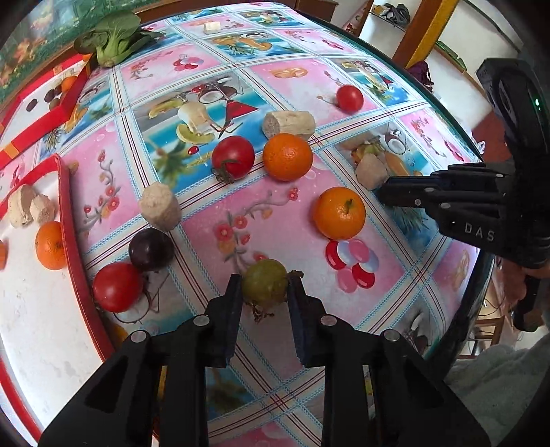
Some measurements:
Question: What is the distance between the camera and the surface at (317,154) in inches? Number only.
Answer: 6.8

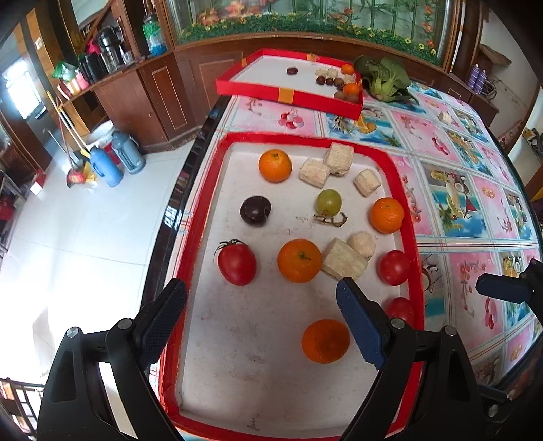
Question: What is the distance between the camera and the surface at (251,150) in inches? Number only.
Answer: 9.7

